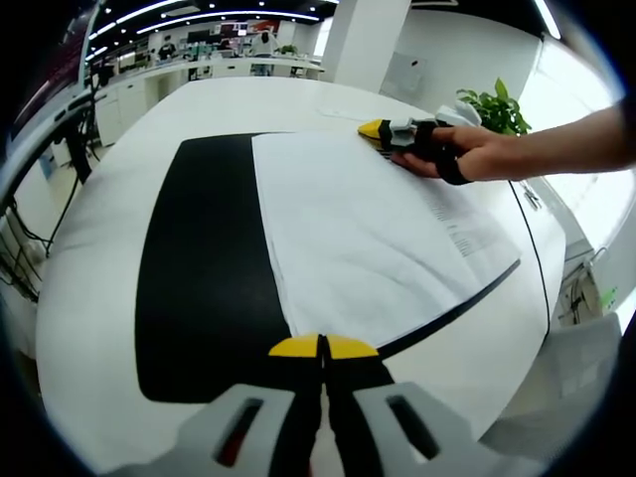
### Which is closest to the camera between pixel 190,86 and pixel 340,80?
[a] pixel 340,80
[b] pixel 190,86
b

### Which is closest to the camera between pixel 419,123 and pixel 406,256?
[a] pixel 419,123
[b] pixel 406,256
b

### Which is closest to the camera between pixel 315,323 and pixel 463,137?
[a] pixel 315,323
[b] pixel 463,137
a

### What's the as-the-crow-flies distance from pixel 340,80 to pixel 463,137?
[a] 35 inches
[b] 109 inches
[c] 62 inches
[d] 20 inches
b

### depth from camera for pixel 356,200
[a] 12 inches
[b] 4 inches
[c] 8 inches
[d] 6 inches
c

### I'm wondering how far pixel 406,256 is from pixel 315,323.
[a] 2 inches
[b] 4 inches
b

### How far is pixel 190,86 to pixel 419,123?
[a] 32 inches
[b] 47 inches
a

